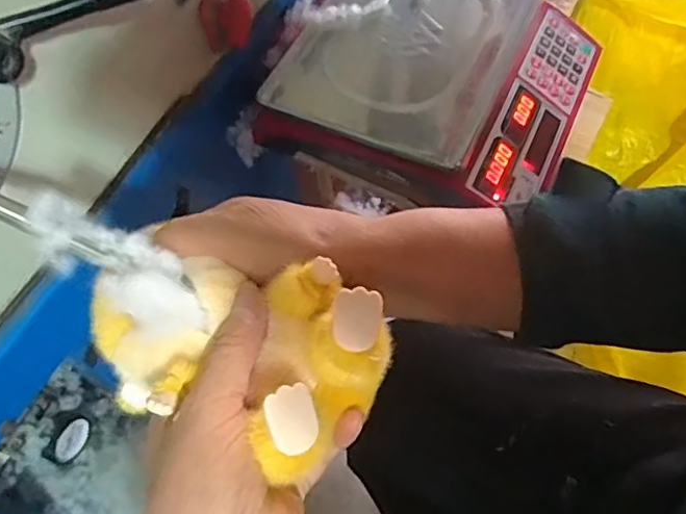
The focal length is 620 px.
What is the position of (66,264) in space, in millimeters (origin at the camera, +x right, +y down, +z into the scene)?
(-115, 3, 276)

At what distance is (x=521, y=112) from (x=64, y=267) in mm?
517

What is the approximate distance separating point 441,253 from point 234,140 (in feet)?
1.452

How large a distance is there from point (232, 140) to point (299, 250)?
0.427m

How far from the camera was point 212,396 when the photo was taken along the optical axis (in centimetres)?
25.4

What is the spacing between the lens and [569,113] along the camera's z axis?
674 mm

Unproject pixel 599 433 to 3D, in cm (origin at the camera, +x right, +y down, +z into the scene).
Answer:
(18.5, 12.7, 43.2)

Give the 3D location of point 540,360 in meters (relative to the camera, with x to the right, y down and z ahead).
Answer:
(0.151, 0.079, 0.459)

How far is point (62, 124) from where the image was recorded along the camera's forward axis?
0.516 meters

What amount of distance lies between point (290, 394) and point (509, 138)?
47.2 centimetres

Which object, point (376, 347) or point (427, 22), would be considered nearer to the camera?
point (376, 347)

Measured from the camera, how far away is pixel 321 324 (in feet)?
0.861

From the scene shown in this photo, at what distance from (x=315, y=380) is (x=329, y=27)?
1.679ft

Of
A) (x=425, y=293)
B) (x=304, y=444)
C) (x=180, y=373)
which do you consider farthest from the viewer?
(x=425, y=293)

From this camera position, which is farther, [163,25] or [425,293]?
[163,25]

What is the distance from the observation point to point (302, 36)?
68.8cm

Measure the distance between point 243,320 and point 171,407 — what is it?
0.045m

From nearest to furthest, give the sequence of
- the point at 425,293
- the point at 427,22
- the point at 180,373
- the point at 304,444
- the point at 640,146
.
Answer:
1. the point at 304,444
2. the point at 180,373
3. the point at 425,293
4. the point at 427,22
5. the point at 640,146

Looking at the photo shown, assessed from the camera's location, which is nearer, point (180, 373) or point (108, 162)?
point (180, 373)

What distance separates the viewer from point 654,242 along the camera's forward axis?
28.8cm

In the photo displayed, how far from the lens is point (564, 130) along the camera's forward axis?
66.5cm

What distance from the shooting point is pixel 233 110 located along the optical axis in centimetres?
67.1

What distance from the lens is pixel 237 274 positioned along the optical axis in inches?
11.58
